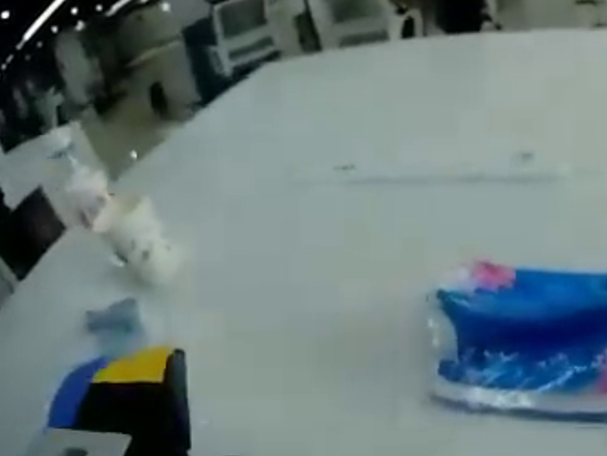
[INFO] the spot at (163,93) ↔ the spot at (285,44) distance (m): 2.21
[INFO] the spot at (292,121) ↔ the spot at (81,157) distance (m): 1.73
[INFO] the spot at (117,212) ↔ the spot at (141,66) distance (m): 5.01
